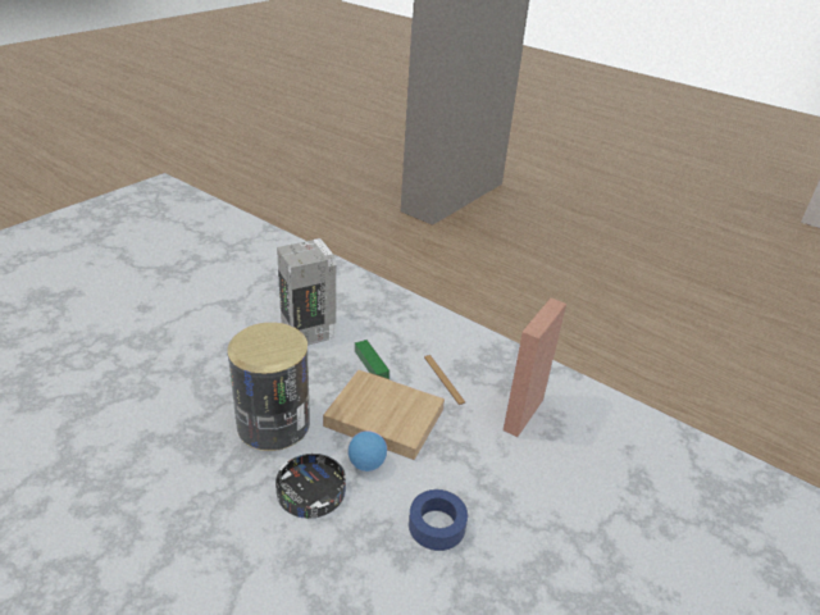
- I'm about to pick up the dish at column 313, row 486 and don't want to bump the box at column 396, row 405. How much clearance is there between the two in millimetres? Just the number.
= 44
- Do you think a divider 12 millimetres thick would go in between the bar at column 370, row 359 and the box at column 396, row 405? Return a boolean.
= false
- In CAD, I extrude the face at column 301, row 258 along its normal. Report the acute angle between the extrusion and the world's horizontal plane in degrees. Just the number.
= 88
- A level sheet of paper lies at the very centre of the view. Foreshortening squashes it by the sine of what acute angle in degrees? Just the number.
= 35
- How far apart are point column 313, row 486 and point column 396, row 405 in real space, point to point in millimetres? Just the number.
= 125
